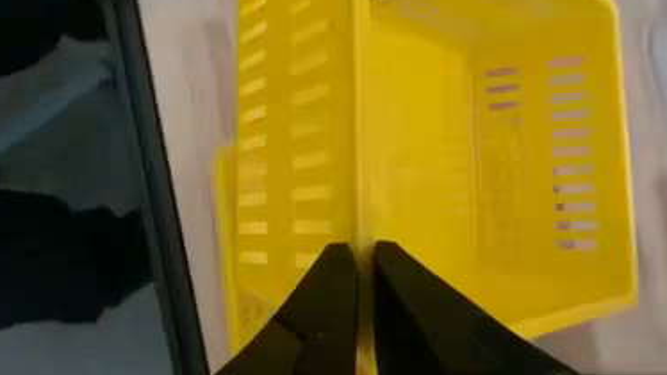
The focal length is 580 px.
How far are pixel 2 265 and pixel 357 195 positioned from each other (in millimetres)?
451

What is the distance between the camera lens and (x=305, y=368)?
0.061 m

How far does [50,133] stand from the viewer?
1025mm

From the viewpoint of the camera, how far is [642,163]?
34.8cm

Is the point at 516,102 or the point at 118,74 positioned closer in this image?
the point at 516,102

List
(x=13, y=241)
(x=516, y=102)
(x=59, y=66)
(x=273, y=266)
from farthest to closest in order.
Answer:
(x=59, y=66) → (x=13, y=241) → (x=516, y=102) → (x=273, y=266)

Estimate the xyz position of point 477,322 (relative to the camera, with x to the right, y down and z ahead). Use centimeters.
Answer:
(1.8, 1.7, 7.4)

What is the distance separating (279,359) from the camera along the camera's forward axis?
0.063m

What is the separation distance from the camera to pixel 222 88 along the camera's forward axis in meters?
0.345

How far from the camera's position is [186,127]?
0.345m

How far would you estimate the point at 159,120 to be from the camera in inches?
13.61

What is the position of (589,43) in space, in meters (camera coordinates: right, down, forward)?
(0.100, -0.056, 0.229)

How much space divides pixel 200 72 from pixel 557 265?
8.91 inches

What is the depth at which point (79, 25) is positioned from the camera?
502 millimetres

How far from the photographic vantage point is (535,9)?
225mm

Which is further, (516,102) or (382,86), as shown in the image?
(516,102)

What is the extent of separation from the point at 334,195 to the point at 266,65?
0.163 feet

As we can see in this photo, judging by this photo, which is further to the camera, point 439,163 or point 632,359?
point 632,359

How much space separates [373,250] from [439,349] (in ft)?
0.123

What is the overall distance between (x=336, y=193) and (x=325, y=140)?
0.013 m

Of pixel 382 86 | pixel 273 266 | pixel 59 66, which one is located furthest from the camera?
pixel 59 66

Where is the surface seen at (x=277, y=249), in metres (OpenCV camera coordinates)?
(-0.014, 0.015, 0.139)

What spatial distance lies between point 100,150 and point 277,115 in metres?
0.976
